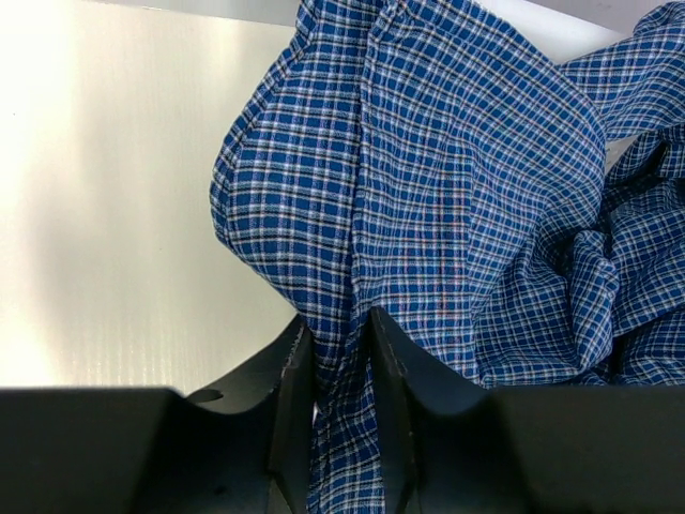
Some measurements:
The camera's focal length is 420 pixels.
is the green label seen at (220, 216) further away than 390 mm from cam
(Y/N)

I don't see any green label in this image.

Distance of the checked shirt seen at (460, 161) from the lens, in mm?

173 mm

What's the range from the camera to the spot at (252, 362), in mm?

95 mm

